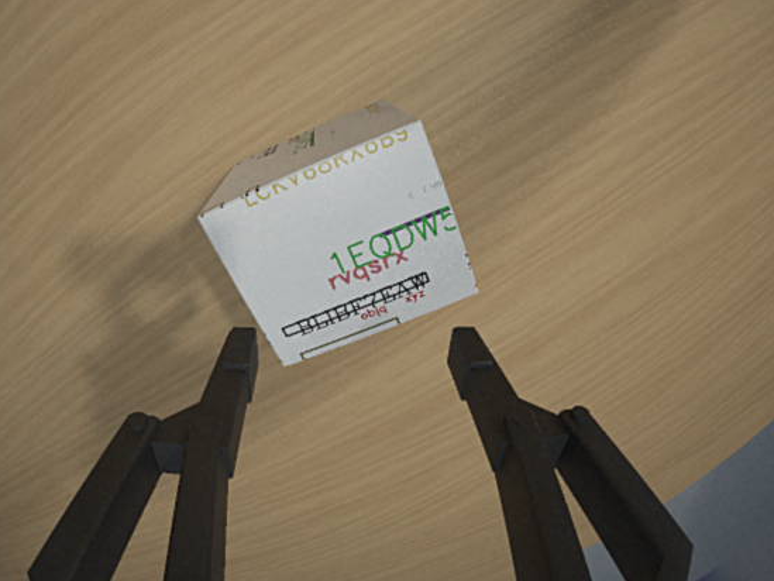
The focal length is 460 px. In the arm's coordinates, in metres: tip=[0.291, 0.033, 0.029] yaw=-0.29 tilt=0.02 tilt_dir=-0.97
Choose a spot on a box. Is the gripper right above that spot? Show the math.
Box: at (340, 233)
Going straight down, the gripper lands at: (345, 276)
Error right in the picture ≈ -0.003 m
Error up in the picture ≈ 0.017 m
Picture right, in the arm's axes = (cos(yaw), sin(yaw)) = (cos(-0.29), sin(-0.29)) = (0.958, -0.286)
Picture up, in the arm's axes = (-sin(yaw), cos(yaw)) = (0.286, 0.958)
Move = error right · picture right + error up · picture up = -0.003 · (0.958, -0.286) + 0.017 · (0.286, 0.958) = (0.002, 0.017) m
Goal = tip + move = (0.291, 0.033) + (0.002, 0.017) = (0.293, 0.050) m
Distance to move = √(0.002² + 0.017²) = 0.017 m
Lined up (within 0.02 m)? 0.017 < 0.02, so yes
